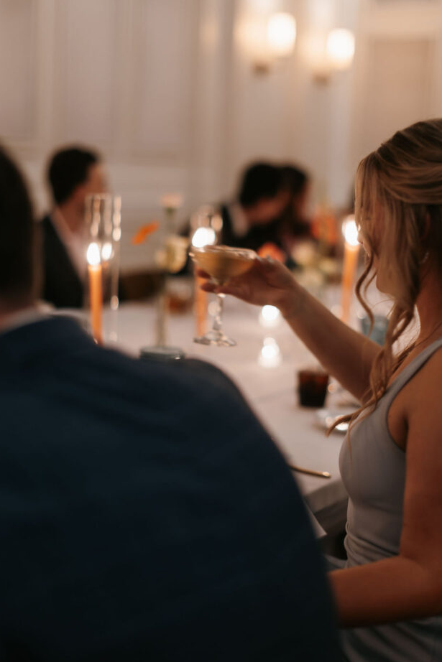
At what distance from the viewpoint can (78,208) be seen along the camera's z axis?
3.57 m

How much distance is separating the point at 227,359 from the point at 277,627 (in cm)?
195

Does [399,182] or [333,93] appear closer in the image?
[399,182]

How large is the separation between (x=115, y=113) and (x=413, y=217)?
4207mm

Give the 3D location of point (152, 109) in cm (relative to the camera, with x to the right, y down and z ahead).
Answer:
(-44, -143, 534)

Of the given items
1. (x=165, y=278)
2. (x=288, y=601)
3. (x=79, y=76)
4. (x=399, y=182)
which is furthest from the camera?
(x=79, y=76)

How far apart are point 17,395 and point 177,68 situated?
5139mm

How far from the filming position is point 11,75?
4.40m

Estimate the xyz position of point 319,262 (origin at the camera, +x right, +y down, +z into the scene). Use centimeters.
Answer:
(38, -26, 320)

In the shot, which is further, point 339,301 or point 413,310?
point 339,301

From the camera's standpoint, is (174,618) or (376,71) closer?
(174,618)

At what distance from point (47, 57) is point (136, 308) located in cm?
188

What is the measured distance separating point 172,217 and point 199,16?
138 inches

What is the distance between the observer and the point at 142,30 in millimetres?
5156

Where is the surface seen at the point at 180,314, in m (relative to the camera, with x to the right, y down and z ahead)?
(-0.16, -0.07, 3.37)

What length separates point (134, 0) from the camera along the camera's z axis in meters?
5.05

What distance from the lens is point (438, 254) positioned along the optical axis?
1.20 m

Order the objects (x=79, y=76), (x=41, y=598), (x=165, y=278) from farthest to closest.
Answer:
(x=79, y=76)
(x=165, y=278)
(x=41, y=598)

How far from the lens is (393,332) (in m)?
1.33

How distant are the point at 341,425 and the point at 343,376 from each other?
367mm

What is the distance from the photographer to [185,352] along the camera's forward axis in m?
2.15

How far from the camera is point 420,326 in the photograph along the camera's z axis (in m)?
1.30

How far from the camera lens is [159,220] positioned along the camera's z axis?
534 cm
